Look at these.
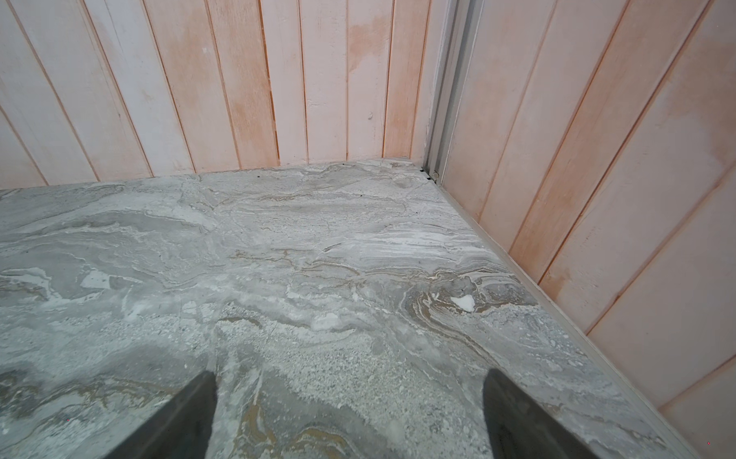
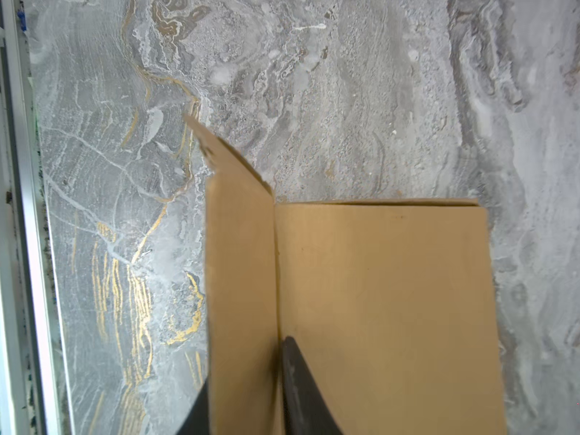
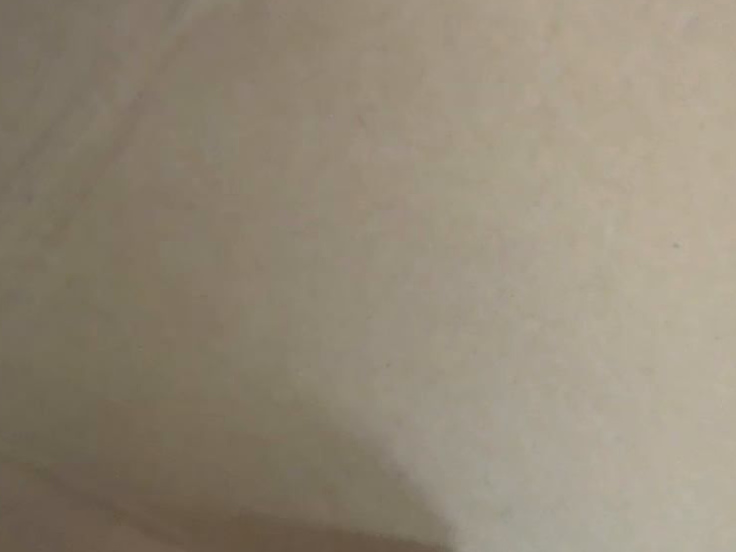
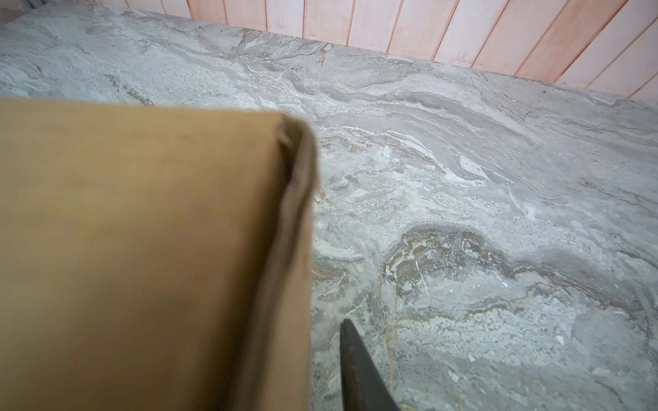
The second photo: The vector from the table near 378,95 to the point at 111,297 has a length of 27.1cm.
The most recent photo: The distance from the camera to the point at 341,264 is 19.4cm.
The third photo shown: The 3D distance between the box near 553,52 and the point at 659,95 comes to 2.6cm.
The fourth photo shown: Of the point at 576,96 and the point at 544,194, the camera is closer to the point at 544,194.
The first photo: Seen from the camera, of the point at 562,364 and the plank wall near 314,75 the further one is the plank wall near 314,75.
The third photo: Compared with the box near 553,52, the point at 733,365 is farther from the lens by 2.2cm.
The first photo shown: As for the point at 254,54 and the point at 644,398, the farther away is the point at 254,54.
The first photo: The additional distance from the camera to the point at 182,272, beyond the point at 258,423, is 9.3cm.
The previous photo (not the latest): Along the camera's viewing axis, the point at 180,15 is 9.3cm out.
